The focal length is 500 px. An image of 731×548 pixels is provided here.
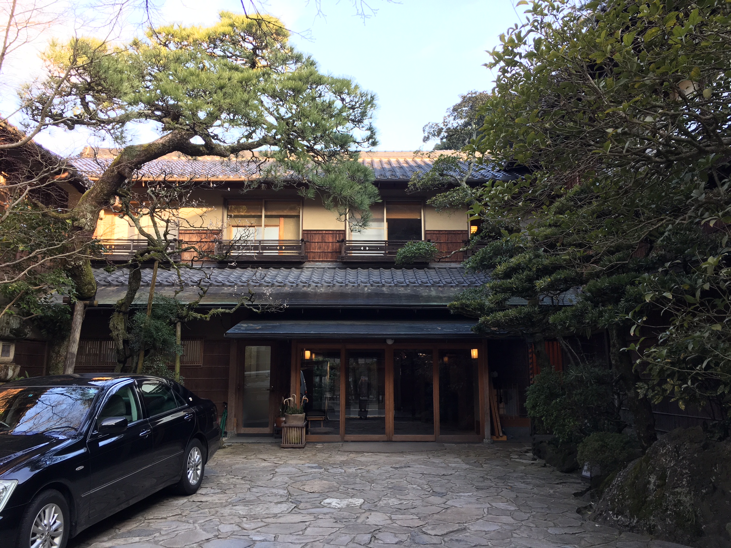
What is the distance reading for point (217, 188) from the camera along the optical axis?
44.4 feet

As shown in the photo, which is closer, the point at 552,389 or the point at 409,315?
the point at 552,389

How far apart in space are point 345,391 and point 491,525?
5.91 metres

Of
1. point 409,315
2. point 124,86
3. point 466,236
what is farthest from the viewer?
point 466,236

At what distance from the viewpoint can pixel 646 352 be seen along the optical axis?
390 centimetres

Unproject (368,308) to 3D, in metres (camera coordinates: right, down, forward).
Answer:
(0.08, 0.79, 11.33)

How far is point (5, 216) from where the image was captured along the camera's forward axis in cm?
598

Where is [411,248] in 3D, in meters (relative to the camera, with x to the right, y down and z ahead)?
(1.16, -0.65, 12.83)

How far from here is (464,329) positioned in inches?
406

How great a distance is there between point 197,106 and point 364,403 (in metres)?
6.87

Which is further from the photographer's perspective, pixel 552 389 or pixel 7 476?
pixel 552 389

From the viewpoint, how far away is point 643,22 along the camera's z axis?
3.92 metres

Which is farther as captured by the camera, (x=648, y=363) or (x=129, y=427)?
(x=648, y=363)

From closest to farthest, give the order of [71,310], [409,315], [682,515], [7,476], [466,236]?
[7,476] < [682,515] < [71,310] < [409,315] < [466,236]

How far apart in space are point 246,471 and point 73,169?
18.6 feet

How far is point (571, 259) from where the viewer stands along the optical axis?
18.2ft

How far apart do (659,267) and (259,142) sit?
6264 mm

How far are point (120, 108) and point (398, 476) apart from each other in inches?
276

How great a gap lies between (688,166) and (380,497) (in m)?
5.05

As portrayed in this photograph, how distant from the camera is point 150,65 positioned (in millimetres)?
7586

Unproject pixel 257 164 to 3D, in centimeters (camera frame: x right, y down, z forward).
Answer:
(-215, -219, 1005)

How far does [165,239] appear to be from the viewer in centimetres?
820

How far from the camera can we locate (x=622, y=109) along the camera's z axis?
353cm
